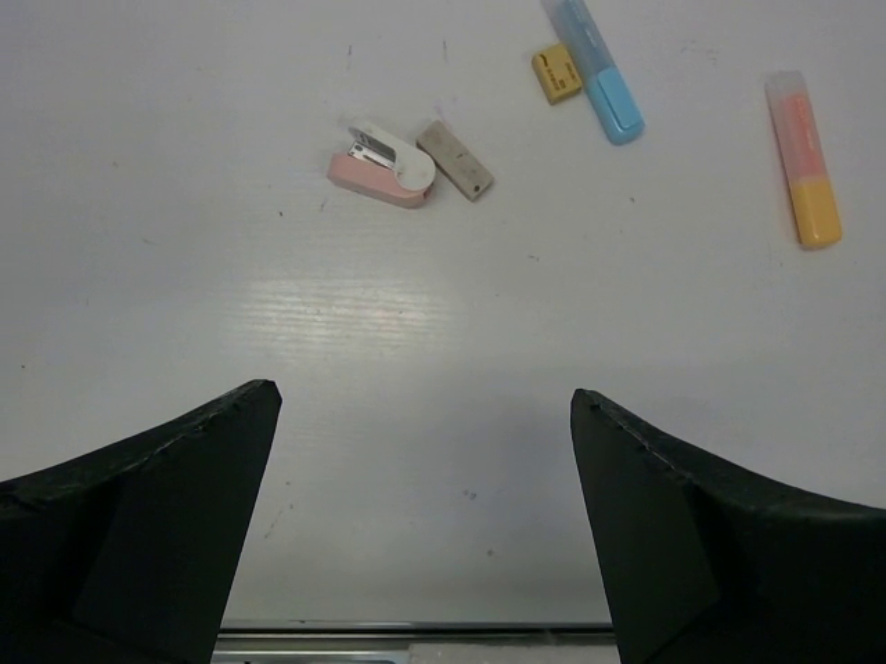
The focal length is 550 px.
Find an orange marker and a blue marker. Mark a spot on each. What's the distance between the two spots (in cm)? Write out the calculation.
Orange marker: pixel (820, 228), depth ≈ 34.7 cm
Blue marker: pixel (607, 90), depth ≈ 34.8 cm
Gap in the image plane ≈ 16.4 cm
Depth gap = 34.8 - 34.7 = 0.1 cm
Total distance = √(gap in the image plane² + depth gap²) = √(16.4² + 0.1²) = 16.4 cm
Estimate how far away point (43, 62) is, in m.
0.357
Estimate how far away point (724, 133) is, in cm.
36.4
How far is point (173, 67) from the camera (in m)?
0.358
